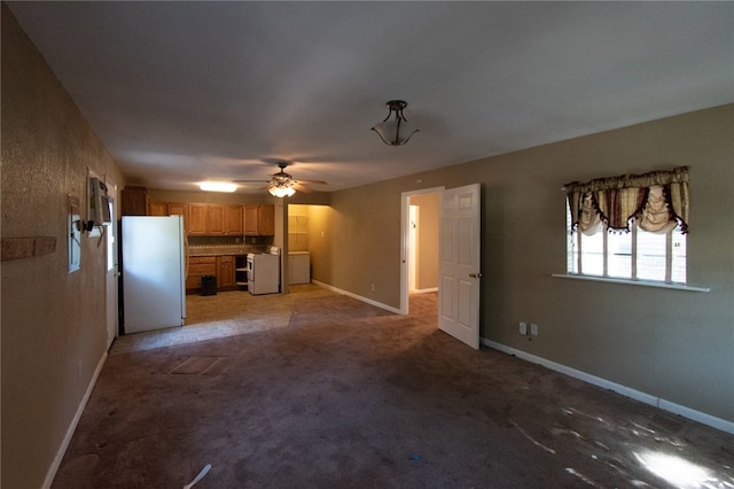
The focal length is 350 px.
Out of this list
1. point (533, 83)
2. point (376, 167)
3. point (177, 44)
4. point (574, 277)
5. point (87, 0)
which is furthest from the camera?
point (376, 167)

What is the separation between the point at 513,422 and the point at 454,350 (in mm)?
1567

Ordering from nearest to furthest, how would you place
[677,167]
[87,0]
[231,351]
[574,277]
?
[87,0], [677,167], [574,277], [231,351]

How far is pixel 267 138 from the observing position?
346 centimetres

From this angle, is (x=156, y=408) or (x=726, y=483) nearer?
(x=726, y=483)

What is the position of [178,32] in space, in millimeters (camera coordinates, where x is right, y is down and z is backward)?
(-902, -1011, -1690)

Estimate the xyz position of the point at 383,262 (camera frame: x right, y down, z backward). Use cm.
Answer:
(30, 32, -638)

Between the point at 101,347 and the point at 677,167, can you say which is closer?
the point at 677,167

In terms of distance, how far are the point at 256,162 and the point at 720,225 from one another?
4615mm

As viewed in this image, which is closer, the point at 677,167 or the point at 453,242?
the point at 677,167

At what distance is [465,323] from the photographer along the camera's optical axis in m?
4.45

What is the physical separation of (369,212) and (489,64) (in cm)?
477

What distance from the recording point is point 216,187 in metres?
7.23

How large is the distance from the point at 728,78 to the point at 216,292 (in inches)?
322

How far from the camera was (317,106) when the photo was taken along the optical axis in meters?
2.62

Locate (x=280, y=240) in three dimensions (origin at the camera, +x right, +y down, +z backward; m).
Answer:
(-1.96, -0.09, -8.02)

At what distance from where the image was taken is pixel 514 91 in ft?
7.82

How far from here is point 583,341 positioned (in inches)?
135

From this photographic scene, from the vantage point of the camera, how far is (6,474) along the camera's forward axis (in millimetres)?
1421

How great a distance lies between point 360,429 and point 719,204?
3108 millimetres

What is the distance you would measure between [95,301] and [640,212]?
495 centimetres

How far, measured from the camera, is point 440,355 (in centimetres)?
405

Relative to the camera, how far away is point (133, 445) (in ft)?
7.72
